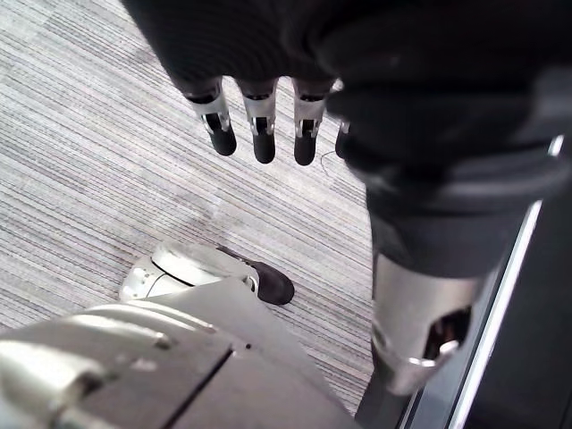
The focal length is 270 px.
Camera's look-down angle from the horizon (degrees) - 79°
